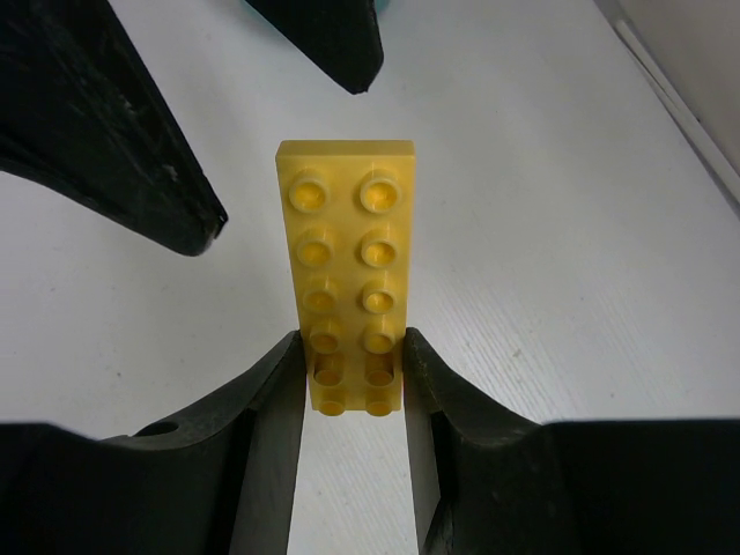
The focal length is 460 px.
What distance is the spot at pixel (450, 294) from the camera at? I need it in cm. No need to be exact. 35 centimeters
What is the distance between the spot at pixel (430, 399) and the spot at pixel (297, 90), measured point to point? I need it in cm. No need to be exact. 34 centimeters
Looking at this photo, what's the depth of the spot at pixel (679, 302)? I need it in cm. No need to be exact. 35 centimeters
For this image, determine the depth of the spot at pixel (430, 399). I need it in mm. 88 millimeters
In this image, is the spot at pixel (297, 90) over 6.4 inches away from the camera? yes
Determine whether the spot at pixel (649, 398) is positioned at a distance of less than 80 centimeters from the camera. yes
